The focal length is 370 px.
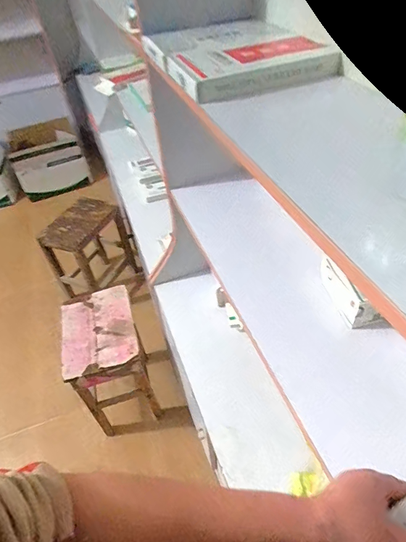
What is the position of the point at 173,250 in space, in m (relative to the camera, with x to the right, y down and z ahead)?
(-0.081, -0.057, 1.021)

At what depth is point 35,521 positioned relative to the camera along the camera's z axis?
0.824 ft

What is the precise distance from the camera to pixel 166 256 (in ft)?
3.396

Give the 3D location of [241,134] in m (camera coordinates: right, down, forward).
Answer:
(0.056, -0.199, 0.541)

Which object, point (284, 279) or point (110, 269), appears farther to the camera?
point (110, 269)

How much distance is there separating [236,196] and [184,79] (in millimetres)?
434

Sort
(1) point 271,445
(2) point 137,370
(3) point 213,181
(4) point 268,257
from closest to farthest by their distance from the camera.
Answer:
(1) point 271,445, (3) point 213,181, (4) point 268,257, (2) point 137,370

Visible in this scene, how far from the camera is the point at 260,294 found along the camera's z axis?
105.2 cm

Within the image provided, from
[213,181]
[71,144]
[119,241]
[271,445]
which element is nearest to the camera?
[271,445]

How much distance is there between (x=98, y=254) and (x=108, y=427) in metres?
0.817

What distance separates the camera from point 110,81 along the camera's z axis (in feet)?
4.307

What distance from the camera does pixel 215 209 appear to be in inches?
37.79

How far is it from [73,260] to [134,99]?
0.741 m

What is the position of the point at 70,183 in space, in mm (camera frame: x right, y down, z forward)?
(-865, -575, 2415)

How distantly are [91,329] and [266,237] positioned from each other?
63.3 cm

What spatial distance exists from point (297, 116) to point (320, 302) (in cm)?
54.7

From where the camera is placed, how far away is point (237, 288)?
1050 millimetres

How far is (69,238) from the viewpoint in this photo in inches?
60.81

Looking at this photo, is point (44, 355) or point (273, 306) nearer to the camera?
point (273, 306)

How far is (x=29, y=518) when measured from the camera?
9.84 inches

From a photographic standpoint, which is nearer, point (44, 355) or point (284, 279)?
point (284, 279)

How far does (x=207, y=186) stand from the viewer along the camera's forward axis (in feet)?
3.007

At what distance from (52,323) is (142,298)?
500 mm
